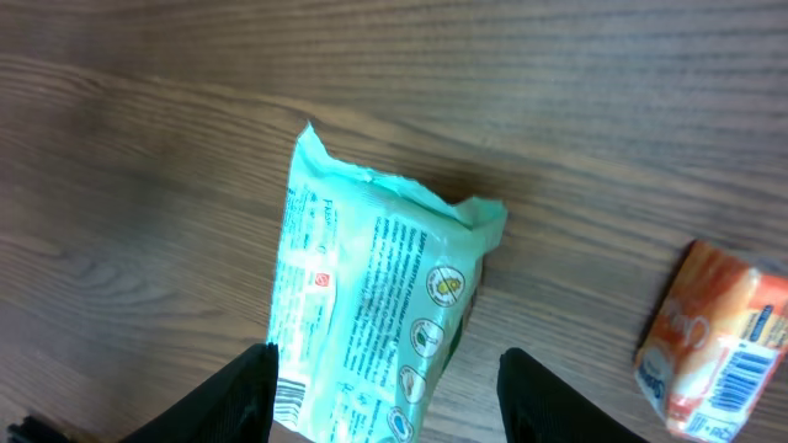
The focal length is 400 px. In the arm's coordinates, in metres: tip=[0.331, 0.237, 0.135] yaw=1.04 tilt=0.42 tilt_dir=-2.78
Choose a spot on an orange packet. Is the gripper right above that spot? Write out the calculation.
Orange packet: pixel (715, 345)
Where the gripper would land: (425, 313)
Error right in the image ≈ 0.099 m
Error up in the image ≈ -0.021 m
Image right, in the arm's axes = (cos(yaw), sin(yaw)) = (cos(1.04), sin(1.04)) = (0.506, 0.862)
Image up, in the arm's axes = (-sin(yaw), cos(yaw)) = (-0.862, 0.506)
Move = error right · image right + error up · image up = 0.099 · (0.506, 0.862) + (-0.021) · (-0.862, 0.506) = (0.068, 0.075) m
Goal = tip + move = (0.331, 0.237) + (0.068, 0.075) = (0.399, 0.312) m
Length of the move = √(0.068² + 0.075²) = 0.101 m
Lined up (within 0.02 m)? 0.101 ≥ 0.02, so no
